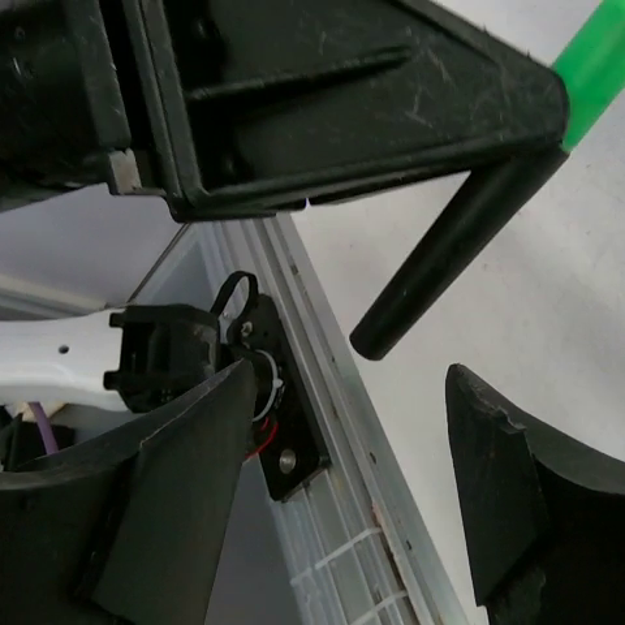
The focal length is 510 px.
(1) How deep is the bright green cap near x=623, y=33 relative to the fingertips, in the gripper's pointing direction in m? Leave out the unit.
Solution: 0.032
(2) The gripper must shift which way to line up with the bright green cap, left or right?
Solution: right
